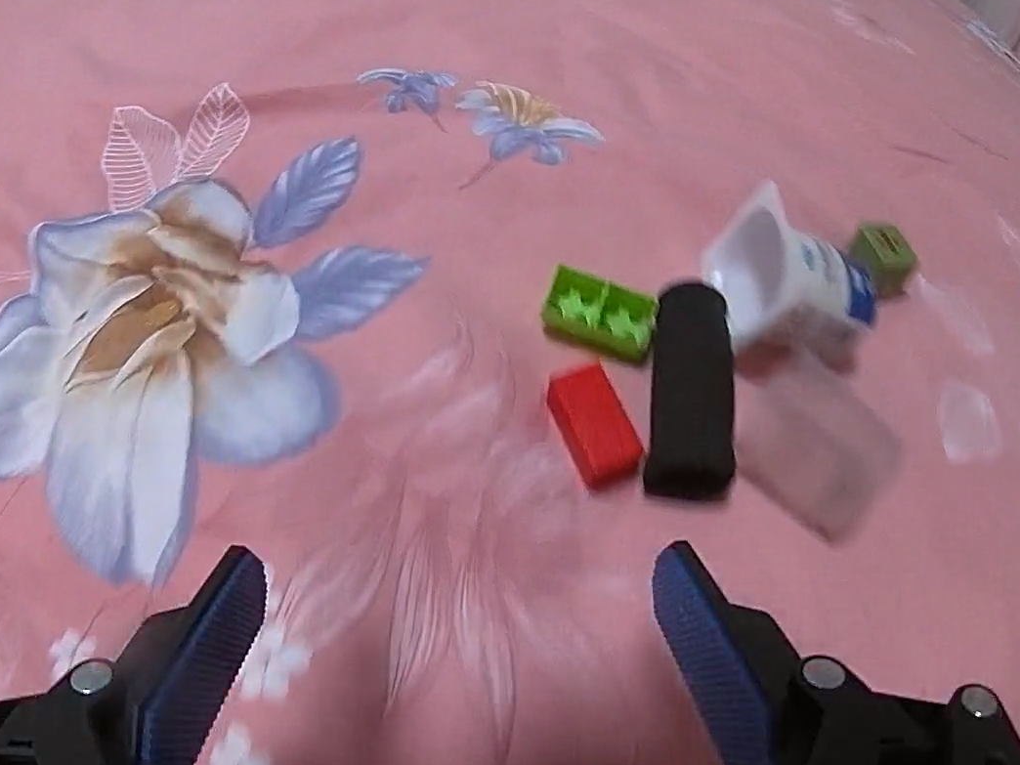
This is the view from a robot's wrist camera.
<question>Want the white yogurt cup farther from the image centre? Push it from which side, right or left?</question>
<answer>left</answer>
<question>If rows were numbered upward starting from the bottom edge, which of the black roll or the olive green cube at 885,256 would be in a lower-numbered row?</question>
<answer>the black roll</answer>
<question>Reading the objects left to right like words in a sentence, does the red block at 592,423 come after or before the white yogurt cup?</question>
<answer>before</answer>
<question>After mirroring the image top-to-bottom, which would appear higher, the red block at 592,423 or the white yogurt cup?</question>
<answer>the red block</answer>
<question>If the robot clears objects from right to left in the image, which does it pick first, the olive green cube at 885,256 or the green double block at 600,315?</question>
<answer>the olive green cube</answer>
<question>Suppose wrapping paper unrolled sideways across the frame reached the olive green cube at 885,256 first and the black roll second. Which edge, right or left, did it start at?</question>
<answer>right</answer>
